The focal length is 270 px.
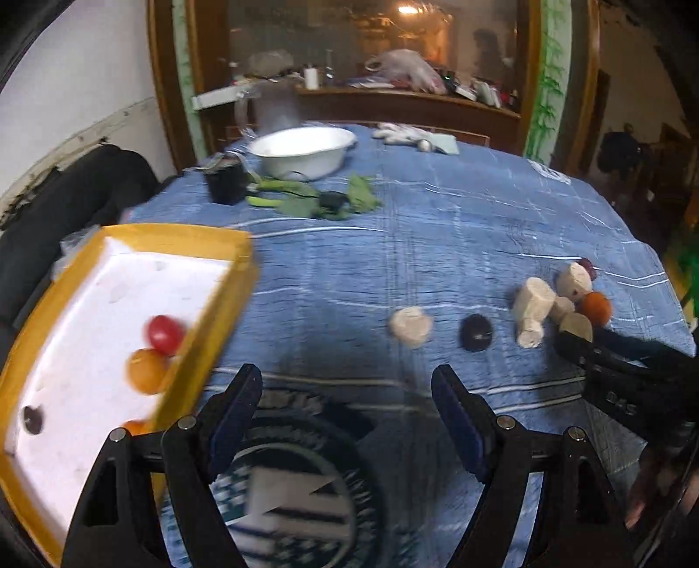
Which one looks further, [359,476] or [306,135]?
[306,135]

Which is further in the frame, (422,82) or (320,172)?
(422,82)

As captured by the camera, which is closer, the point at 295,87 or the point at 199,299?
the point at 199,299

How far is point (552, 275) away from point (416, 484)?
0.785 ft

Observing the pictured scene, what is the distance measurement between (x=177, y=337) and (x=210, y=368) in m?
0.035

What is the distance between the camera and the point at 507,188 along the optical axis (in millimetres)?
352

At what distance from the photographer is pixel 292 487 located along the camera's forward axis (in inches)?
4.59

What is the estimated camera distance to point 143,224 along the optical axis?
21.6 centimetres

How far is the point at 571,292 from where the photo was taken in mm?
191

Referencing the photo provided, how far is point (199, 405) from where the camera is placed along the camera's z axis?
0.144 metres

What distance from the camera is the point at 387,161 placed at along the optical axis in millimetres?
393

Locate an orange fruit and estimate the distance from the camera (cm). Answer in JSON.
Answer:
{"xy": [147, 372], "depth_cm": 13.3}

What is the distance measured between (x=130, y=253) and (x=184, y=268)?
10.0 cm

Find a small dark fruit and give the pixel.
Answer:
(33,420)

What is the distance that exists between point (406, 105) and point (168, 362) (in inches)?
34.32

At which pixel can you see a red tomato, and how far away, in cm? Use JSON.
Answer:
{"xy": [165, 334], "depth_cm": 15.4}

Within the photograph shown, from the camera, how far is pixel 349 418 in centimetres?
14.4

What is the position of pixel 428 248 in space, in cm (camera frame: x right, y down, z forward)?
(6.8, -3.9, 21.5)

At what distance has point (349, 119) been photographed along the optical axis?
730mm

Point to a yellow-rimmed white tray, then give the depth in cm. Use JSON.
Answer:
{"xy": [205, 245], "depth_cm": 21.8}

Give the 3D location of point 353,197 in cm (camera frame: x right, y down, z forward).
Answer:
(0.8, -10.9, 28.7)
